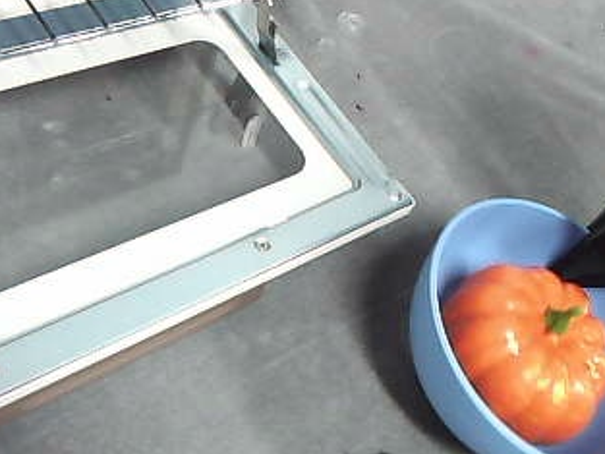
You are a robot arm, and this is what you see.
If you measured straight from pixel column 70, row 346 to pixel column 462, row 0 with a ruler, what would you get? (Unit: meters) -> 0.394 meters
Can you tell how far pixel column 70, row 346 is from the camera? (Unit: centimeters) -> 32.8 centimeters
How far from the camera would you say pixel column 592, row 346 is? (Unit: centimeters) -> 39.3 centimeters
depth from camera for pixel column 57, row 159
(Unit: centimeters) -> 42.5 centimeters
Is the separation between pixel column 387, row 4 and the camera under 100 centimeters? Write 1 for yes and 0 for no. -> 1
